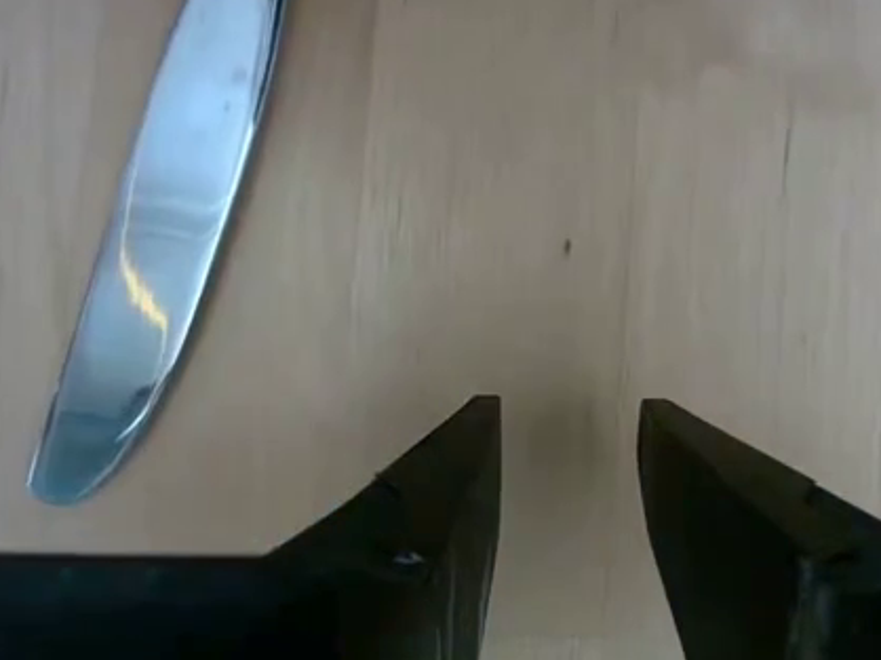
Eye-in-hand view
1. How much left-right adjustment before the fingers are lined up with the slim knife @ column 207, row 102 (m)? Return JSON. Use signs: + is right.
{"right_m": -0.057}
2. Distance from the jaw tips to the slim knife along the approach axis (m)? Return JSON.
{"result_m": 0.022}
3. What is the vertical displacement of the slim knife from the gripper axis in the gripper's frame (m)? Return JSON. Count up as positive.
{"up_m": 0.050}
